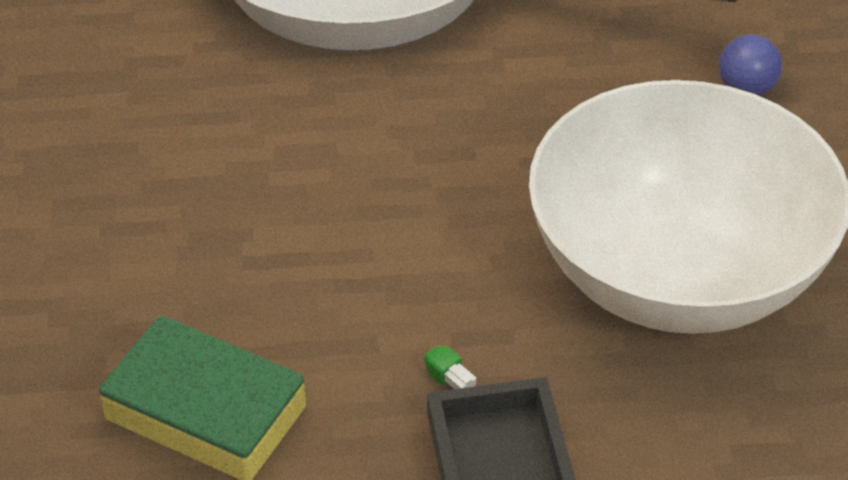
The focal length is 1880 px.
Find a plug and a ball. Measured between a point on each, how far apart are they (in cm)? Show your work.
Plug: at (448, 368), depth ≈ 111.7 cm
Ball: at (750, 64), depth ≈ 126.9 cm
Gap in the image plane ≈ 28.4 cm
Depth gap = 126.9 - 111.7 = 15.2 cm
Total distance = √(gap in the image plane² + depth gap²) = √(28.4² + 15.2²) = 32.2 cm
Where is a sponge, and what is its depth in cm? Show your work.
Pixel: (203, 397)
Opposite edges: (122, 360), (285, 433)
Apparent size = √((285 - 122)² + (433 - 360)²) = 179 px
Actual size ≈ 10.5 cm
Distance = focal length · actual size / apparent size = 1880 · 10.5 / 179 = 110.3 cm
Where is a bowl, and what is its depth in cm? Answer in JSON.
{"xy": [688, 204], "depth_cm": 121.7}
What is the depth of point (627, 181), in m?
1.215
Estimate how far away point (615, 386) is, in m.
1.123
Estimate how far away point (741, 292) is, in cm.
116.8
